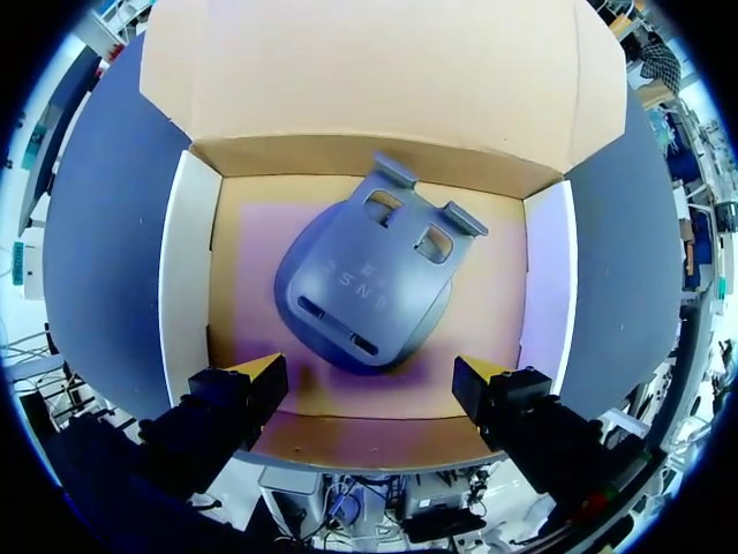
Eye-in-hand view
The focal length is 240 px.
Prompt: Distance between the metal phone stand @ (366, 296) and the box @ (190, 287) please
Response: 0.096 metres

